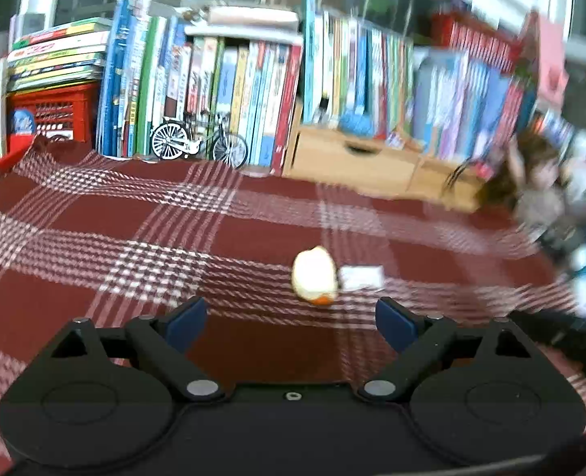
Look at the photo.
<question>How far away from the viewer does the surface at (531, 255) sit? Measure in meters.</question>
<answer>0.41 meters</answer>
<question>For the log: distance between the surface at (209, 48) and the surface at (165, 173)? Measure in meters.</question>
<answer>0.23 meters</answer>
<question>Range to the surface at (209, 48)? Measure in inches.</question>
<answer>17 inches</answer>
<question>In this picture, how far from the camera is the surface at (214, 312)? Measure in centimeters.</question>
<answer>23 centimeters</answer>
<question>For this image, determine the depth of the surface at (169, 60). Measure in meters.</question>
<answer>0.42 meters</answer>
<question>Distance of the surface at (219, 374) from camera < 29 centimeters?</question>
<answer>yes</answer>
